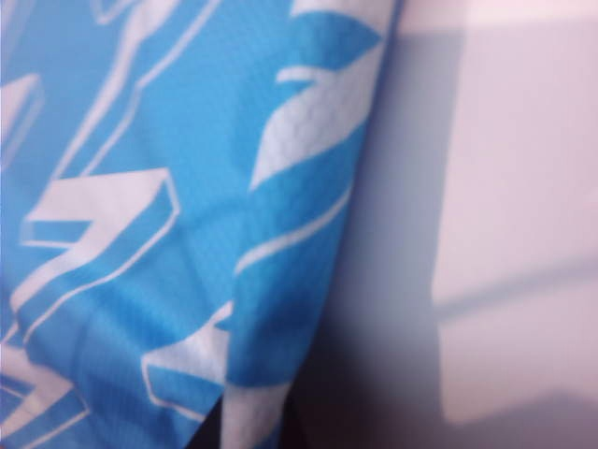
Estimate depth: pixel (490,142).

I'd estimate 8.0 cm.

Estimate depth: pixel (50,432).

I'd estimate 17.5 cm.

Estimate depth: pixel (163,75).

I'd estimate 12.5 cm.

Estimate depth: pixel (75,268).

I'd estimate 15.4 cm.

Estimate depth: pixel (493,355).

I'd estimate 8.3 cm.

